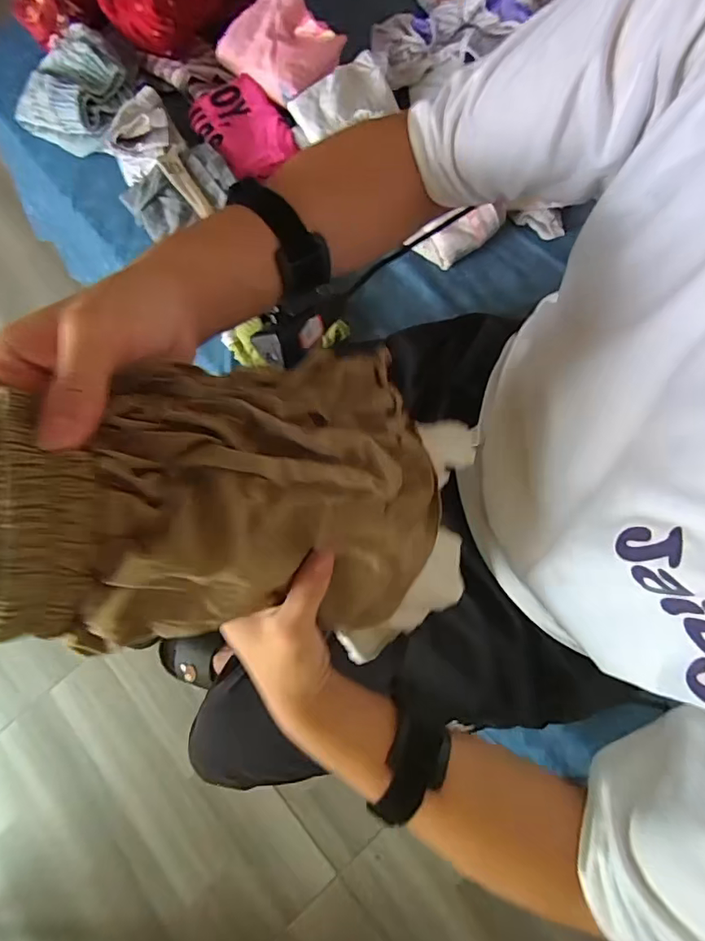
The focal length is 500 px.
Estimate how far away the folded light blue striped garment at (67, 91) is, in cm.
68.0
